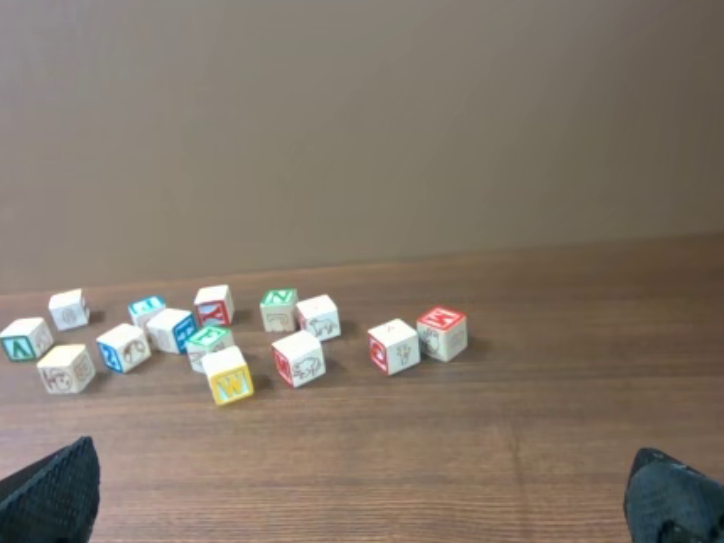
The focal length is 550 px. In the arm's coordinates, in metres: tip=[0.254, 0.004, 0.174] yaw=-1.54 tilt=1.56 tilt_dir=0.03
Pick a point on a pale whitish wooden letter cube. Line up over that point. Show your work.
Pale whitish wooden letter cube: at (392, 336)
Going straight down, the gripper lands: below the image
Gap right in the image: about 0.004 m
Gap up in the image: about 0.300 m
Image right, in the arm's axes = (cos(yaw), sin(yaw)) = (cos(-1.54), sin(-1.54)) = (0.031, -1.000)
Image up, in the arm's axes = (-sin(yaw), cos(yaw)) = (1.000, 0.031)
Move = gap right * image right + gap up * image up = 0.004 * (0.031, -1.000) + 0.300 * (1.000, 0.031) = (0.300, 0.005) m
New position = tip + move = (0.254, 0.004) + (0.300, 0.005) = (0.554, 0.009) m
Distance to move = sqrt(0.300^2 + 0.005^2) = 0.300 m
Lined up already (within 0.02 m)? 0.300 >= 0.02, so no
